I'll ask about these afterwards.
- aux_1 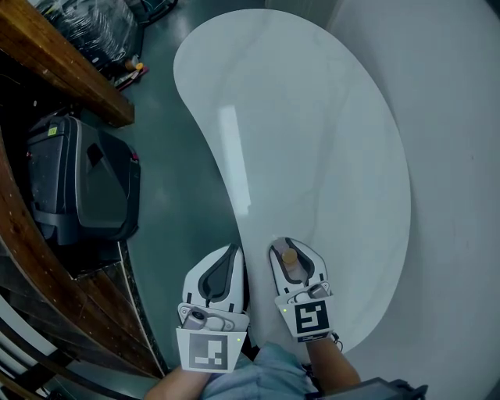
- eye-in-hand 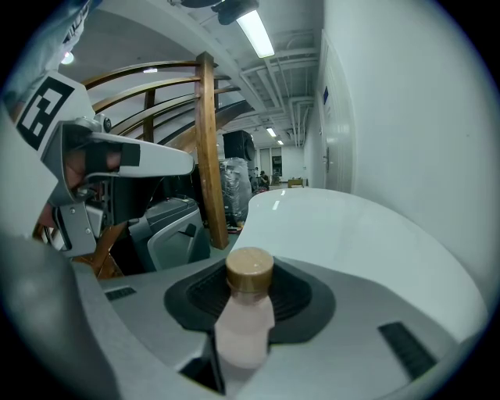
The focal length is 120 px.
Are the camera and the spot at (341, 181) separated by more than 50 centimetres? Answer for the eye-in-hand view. yep
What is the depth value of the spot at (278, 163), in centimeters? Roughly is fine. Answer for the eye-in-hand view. Approximately 308 centimetres.
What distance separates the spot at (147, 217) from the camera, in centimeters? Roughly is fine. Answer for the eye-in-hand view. That's 52 centimetres.
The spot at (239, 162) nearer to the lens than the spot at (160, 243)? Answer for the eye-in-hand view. nope
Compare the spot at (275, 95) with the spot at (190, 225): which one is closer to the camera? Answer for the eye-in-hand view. The spot at (190, 225) sits closer.
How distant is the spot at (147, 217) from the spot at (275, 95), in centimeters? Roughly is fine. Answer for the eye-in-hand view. ~225 centimetres
